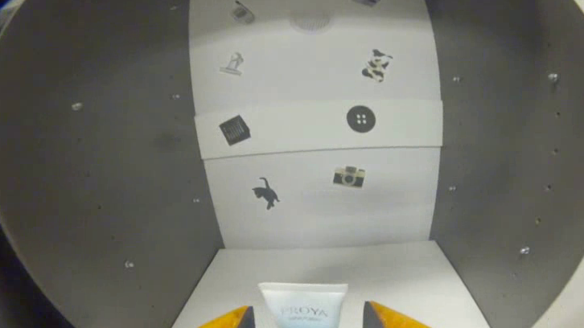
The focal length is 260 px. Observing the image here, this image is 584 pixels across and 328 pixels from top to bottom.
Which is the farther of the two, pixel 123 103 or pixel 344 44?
pixel 344 44

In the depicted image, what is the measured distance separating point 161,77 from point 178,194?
176mm

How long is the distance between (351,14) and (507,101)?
263mm

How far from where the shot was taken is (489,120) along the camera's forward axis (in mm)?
207

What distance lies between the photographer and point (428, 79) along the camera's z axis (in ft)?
1.070

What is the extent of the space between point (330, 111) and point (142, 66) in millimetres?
254

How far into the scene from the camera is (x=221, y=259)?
0.370m

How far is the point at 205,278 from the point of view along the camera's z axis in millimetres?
321

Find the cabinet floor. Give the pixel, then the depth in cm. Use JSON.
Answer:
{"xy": [399, 284], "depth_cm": 25.9}

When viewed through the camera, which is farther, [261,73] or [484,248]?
[261,73]

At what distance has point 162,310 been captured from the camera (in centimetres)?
22.0

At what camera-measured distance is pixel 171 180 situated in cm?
30.5

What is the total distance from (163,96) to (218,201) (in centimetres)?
20.8

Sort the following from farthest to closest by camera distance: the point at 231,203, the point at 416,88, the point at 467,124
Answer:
the point at 231,203, the point at 416,88, the point at 467,124

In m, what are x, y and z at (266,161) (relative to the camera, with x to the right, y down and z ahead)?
(-0.037, -0.004, 0.386)

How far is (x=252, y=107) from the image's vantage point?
372mm

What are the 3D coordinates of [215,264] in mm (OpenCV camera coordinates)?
(-119, 168, 357)

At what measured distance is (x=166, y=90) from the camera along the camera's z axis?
0.305 metres
